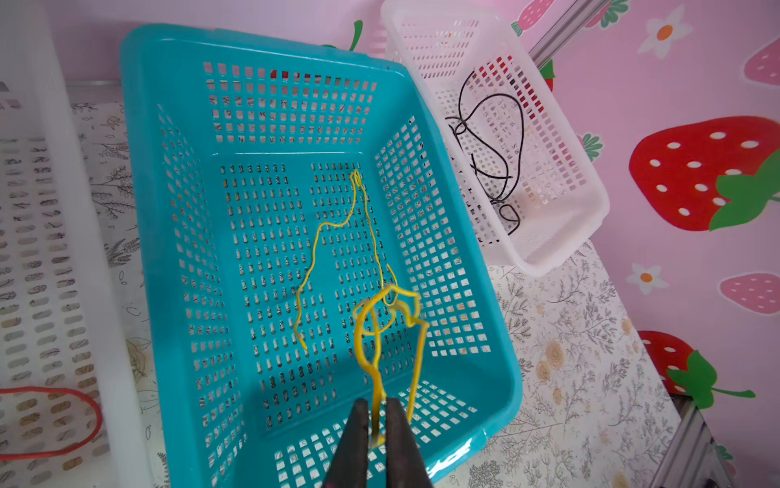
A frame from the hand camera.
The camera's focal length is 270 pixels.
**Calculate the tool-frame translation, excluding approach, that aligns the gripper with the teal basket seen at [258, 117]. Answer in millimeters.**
left by 119 mm, up by 81 mm

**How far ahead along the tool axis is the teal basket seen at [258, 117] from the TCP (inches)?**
9.8 in

